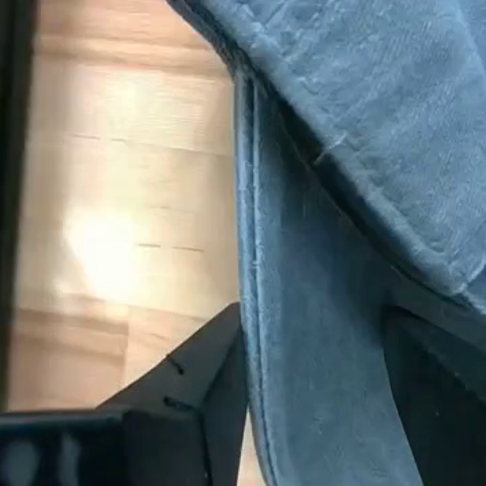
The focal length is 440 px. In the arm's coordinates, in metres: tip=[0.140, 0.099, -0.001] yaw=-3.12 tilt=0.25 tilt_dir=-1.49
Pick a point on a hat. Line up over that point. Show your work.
Hat: at (308, 338)
Going straight down, the gripper lands at: (324, 325)
Offset right in the image ≈ -0.004 m
Offset up in the image ≈ -0.001 m
Image right, in the arm's axes = (cos(yaw), sin(yaw)) = (cos(-3.12), sin(-3.12)) = (-1.000, -0.022)
Image up, in the arm's axes = (-sin(yaw), cos(yaw)) = (0.022, -1.000)
Move = offset right × image right + offset up × image up = -0.004 × (-1.000, -0.022) + (-0.001) × (0.022, -1.000) = (0.004, 0.001) m
Target = tip + move = (0.140, 0.099) + (0.004, 0.001) = (0.144, 0.100) m
Distance to move = √(0.004² + 0.001²) = 0.004 m
Lined up before the move (within 0.02 m)? 0.004 < 0.02, so yes
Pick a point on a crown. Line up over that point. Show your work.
Crown: at (459, 121)
Going straight down, the gripper lands at: (324, 325)
Offset right in the image ≈ 0.027 m
Offset up in the image ≈ 0.047 m
Image right, in the arm's axes = (cos(yaw), sin(yaw)) = (cos(-3.12), sin(-3.12)) = (-1.000, -0.022)
Image up, in the arm's axes = (-sin(yaw), cos(yaw)) = (0.022, -1.000)
Move = offset right × image right + offset up × image up = 0.027 × (-1.000, -0.022) + 0.047 × (0.022, -1.000) = (-0.026, -0.048) m
Target = tip + move = (0.140, 0.099) + (-0.026, -0.048) = (0.114, 0.051) m
Distance to move = √((-0.026)² + (-0.048)²) = 0.055 m
Lined up before the move (within 0.02 m)? 0.055 ≥ 0.02, so no
